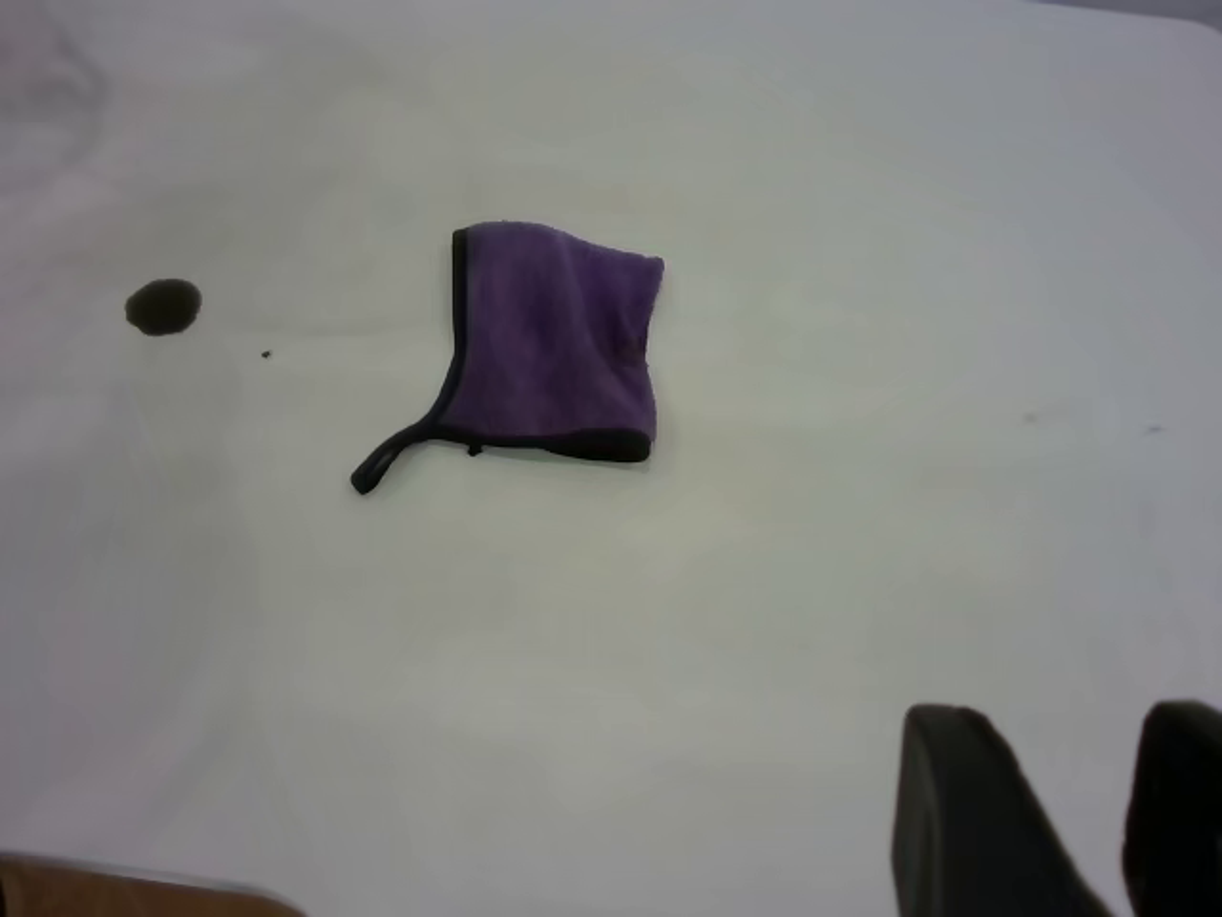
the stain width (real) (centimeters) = 3.7
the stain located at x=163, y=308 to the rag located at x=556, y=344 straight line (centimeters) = 19.9
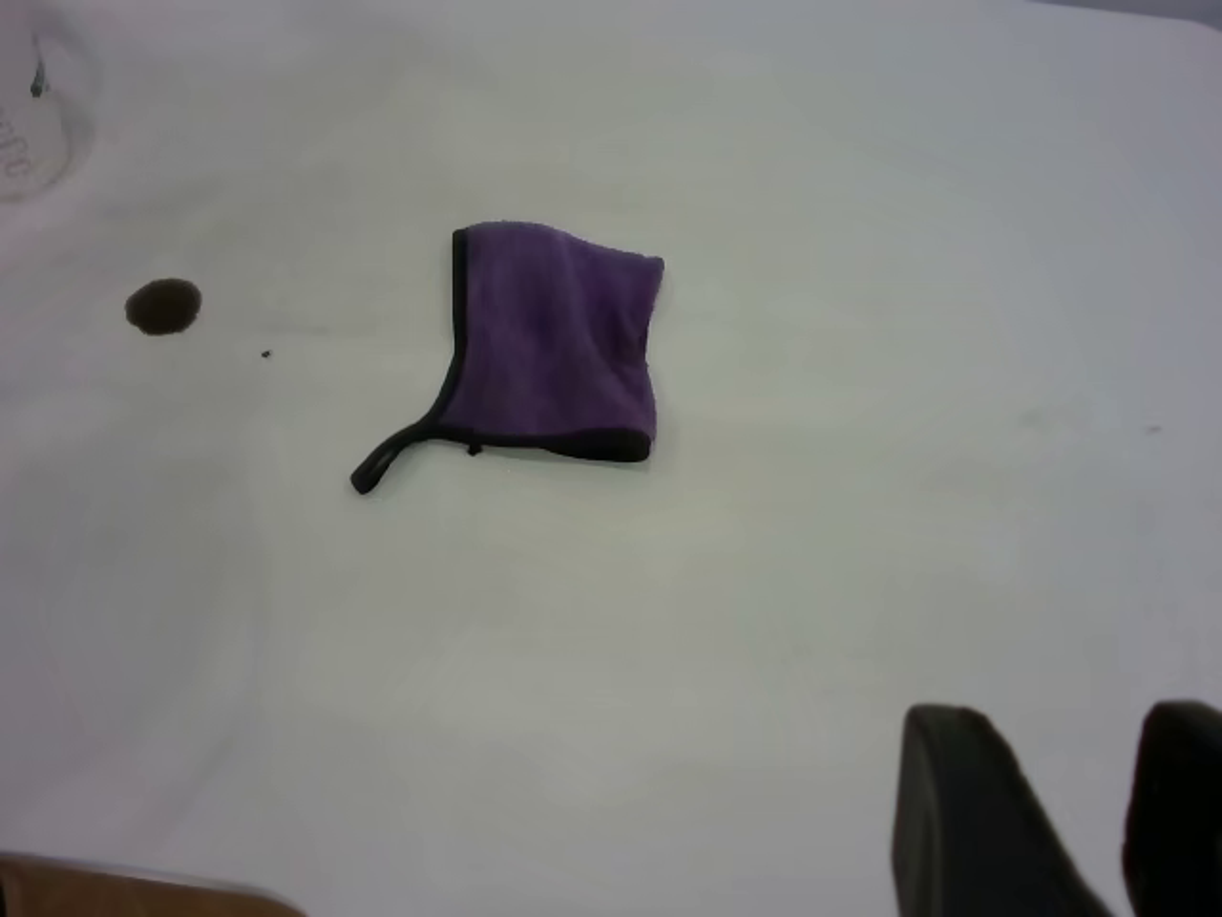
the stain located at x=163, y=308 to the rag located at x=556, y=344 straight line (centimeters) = 19.9
